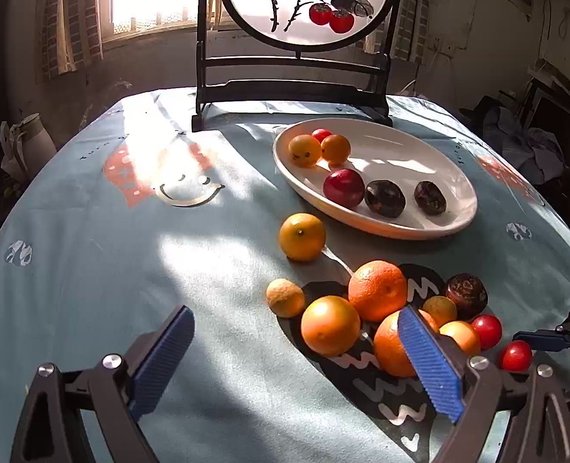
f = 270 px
1. Give me the direct distance from the lone orange at 301,237 to the white oval plate at 437,157. Say it as you would aloud.
twenty-eight centimetres
2. Give me the direct distance from the spot at pixel 141,278 to the spot at pixel 94,372. Say it as you would aloud.
fourteen centimetres
3. Give me the direct distance from the spot at pixel 242,280 to the spot at pixel 152,288. Say it as you would aloud.
seven centimetres
4. Give me the direct distance from the spot at pixel 325,454 to the spot at pixel 334,331. Say it as you would aloud.
eight centimetres
5. What's the depth of the lone orange at 301,237 in this frame? Say it as you would aloud.
twenty centimetres
6. Along the optical axis, what's the offset from the spot at pixel 94,372 to the white oval plate at 437,157? Say it as you would aloud.
twenty-eight centimetres
7. What's the depth of the spot at pixel 141,278 in this frame? Say it as you would aloud.
nineteen centimetres
8. Of the spot at pixel 510,139 and the spot at pixel 242,280, which is a longer way from the camera?
the spot at pixel 510,139
